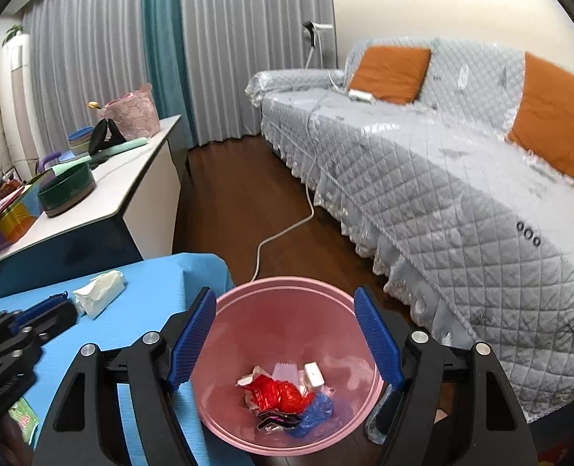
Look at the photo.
How far apart are the spot at (221, 52) and the grey quilted sofa @ (440, 194) in real space, point to point? Round it. Spell it out.
Two hundred six centimetres
How far apart are the spot at (341, 140) and the blue wrapper @ (315, 411) in real space, point to point? Round it. Spell it out.
Sixty-six centimetres
How far apart are the blue table @ (136, 326) and the pink bin @ (284, 286) in real space, point to point? Round it. Spell it out.
Twenty-two centimetres
How far apart are the small white box @ (313, 375) and the red wrapper @ (276, 393) in real space, point to point? Round it. Spell it out.
Eight centimetres
